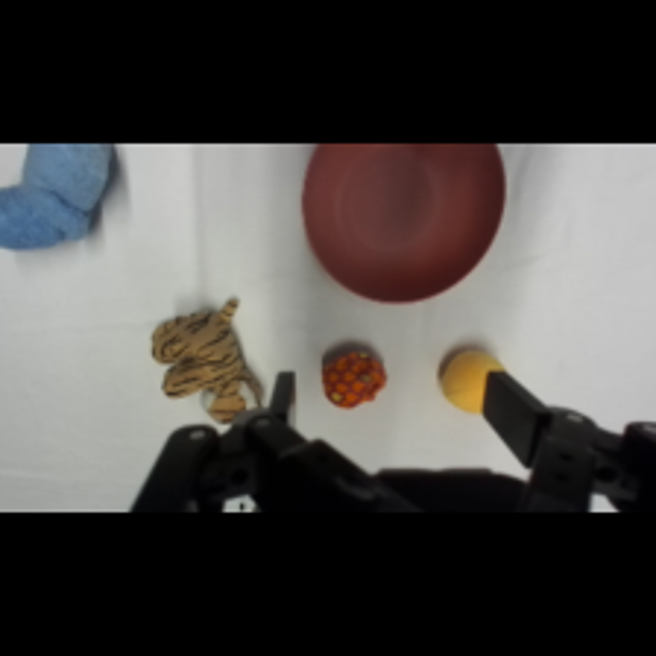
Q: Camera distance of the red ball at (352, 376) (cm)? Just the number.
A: 37.6
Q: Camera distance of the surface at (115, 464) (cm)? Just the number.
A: 47.0
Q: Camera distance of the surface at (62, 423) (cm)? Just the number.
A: 45.1
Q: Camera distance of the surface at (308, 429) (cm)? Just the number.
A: 44.8
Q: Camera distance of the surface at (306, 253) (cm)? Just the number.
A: 38.2
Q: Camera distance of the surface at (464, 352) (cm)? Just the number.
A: 39.4
